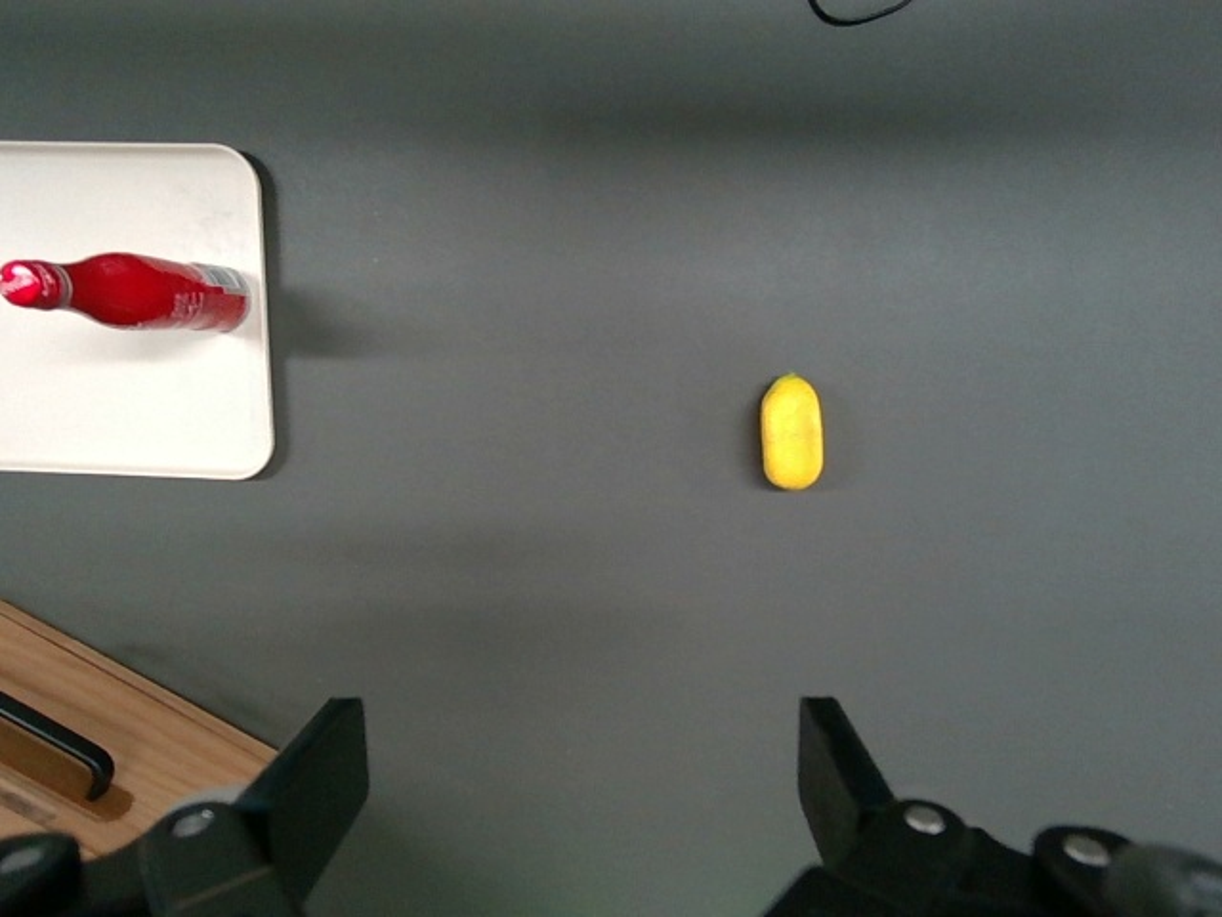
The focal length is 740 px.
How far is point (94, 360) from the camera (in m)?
0.609
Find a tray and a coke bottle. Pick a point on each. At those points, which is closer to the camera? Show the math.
Tray: pixel (100, 400), depth ≈ 61.5 cm
Coke bottle: pixel (125, 291), depth ≈ 46.3 cm
Compare the depths: 46.3 < 61.5
Answer: coke bottle
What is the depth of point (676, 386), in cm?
58.7
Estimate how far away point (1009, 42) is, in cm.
53.3
